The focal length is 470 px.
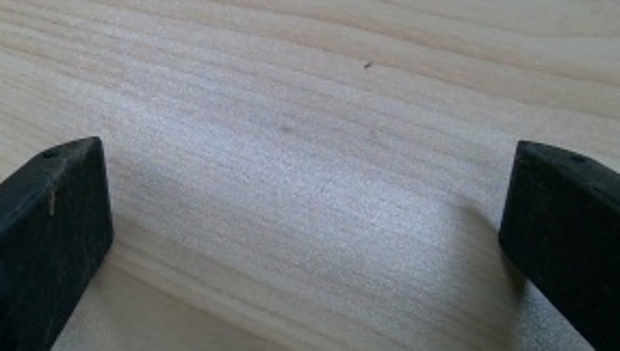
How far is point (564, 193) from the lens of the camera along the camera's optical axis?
7.7 cm

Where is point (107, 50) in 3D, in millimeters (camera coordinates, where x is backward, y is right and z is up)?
(-115, -52, 32)

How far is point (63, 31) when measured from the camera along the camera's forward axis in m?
0.12

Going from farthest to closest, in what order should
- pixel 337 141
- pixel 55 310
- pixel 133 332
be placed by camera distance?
pixel 337 141 > pixel 133 332 > pixel 55 310

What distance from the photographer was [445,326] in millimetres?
96

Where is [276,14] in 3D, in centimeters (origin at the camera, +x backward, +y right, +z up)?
(-12.5, -0.9, 4.4)

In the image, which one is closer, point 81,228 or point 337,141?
point 81,228

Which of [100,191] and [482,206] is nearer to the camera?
[100,191]

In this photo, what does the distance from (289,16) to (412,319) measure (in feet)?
0.27

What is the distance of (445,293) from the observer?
99 millimetres

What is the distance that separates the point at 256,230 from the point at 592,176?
0.06m

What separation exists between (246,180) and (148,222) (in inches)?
0.90

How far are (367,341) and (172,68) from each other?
0.253 ft

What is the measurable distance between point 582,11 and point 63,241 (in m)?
0.14

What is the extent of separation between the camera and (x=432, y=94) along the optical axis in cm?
11.8

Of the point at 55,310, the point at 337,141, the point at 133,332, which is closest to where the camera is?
the point at 55,310

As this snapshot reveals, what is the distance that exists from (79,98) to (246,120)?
4.1 cm

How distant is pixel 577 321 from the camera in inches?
2.97

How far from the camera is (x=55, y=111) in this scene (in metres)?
0.11

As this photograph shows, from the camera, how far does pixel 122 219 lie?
3.87 inches

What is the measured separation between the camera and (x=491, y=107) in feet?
0.39

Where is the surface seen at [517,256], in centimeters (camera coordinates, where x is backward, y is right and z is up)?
(-9.9, 4.1, -1.6)

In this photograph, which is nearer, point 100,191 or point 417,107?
point 100,191
